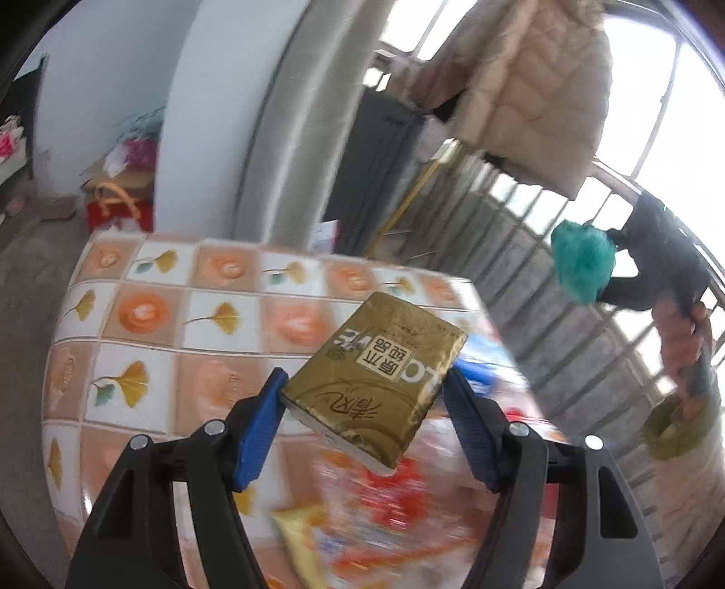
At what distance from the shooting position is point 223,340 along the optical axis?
0.920 feet

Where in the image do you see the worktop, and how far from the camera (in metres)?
[135,281], 0.271 metres

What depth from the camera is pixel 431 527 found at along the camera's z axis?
204 millimetres

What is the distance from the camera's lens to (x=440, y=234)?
1634 mm

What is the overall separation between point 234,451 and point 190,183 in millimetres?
892

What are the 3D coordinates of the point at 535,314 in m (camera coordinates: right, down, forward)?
(0.725, 0.040, 1.007)

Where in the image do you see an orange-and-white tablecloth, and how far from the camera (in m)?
[149,317], 0.251 m

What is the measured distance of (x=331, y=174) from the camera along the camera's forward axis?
785 mm

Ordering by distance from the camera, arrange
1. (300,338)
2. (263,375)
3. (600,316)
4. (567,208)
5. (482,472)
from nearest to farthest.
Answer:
1. (482,472)
2. (263,375)
3. (300,338)
4. (600,316)
5. (567,208)

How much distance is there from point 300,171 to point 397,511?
0.831m

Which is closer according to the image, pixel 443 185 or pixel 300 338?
pixel 300 338

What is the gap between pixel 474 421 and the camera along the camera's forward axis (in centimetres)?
8.4

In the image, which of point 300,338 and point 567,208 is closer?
point 300,338

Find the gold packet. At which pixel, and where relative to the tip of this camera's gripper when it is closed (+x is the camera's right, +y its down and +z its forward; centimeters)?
(376, 376), offset (0.6, -0.6, -2.4)

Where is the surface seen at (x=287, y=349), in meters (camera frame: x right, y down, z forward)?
(-0.087, 0.051, 0.309)

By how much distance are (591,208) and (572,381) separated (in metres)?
0.667

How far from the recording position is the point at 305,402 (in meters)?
0.098

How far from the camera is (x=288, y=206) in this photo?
2.663ft

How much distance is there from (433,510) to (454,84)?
1029 millimetres

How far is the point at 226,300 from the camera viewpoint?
320mm
